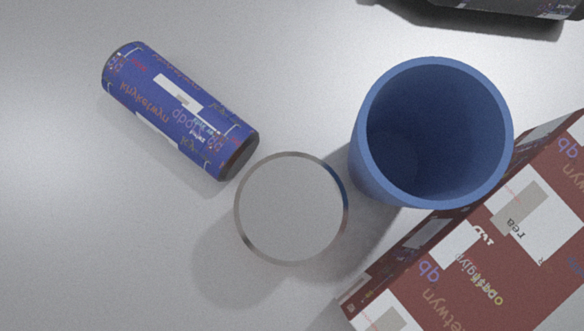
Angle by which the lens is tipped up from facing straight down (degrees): 8
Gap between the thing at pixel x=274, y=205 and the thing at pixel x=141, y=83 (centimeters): 2.1
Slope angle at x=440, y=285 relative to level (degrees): 0
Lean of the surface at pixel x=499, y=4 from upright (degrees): 8
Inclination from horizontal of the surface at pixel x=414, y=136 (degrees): 84
